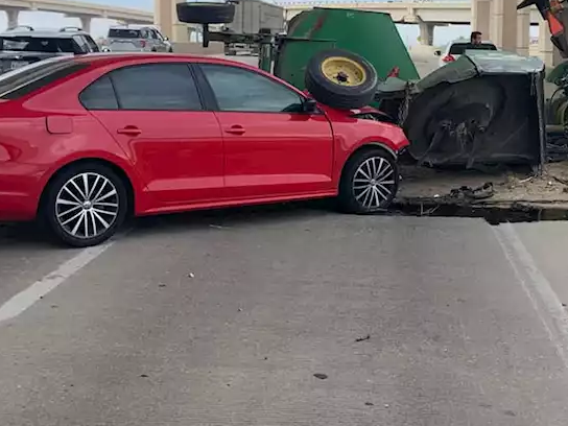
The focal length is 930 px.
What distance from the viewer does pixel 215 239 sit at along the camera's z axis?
7793 millimetres

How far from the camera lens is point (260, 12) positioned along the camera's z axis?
2084 centimetres

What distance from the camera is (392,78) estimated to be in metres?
12.0

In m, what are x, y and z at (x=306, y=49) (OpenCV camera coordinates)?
(0.34, -2.42, 13.59)

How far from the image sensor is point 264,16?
21.4 meters

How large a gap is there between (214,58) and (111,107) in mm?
1137

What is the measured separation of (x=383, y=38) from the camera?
44.3 ft

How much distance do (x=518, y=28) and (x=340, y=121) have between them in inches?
1503

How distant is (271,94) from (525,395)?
449 centimetres

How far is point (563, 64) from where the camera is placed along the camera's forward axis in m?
13.7

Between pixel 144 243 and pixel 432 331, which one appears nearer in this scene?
pixel 432 331

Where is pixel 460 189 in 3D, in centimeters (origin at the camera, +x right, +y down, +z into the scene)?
(194, -26, 1008)

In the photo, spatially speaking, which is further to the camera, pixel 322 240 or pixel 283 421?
pixel 322 240

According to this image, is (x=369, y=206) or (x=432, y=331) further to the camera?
(x=369, y=206)

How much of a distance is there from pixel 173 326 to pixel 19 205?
216cm

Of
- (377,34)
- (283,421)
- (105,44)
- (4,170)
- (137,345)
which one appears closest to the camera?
(283,421)

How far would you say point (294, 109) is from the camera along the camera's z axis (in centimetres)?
841

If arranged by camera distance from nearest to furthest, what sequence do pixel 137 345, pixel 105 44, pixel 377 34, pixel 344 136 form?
pixel 137 345
pixel 344 136
pixel 377 34
pixel 105 44

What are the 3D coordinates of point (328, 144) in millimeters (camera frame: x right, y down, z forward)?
(415, -638, 8558)

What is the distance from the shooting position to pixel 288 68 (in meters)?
13.7

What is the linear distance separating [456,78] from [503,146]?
98 centimetres

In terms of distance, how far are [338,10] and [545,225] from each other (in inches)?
236

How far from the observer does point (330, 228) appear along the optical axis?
8328 mm
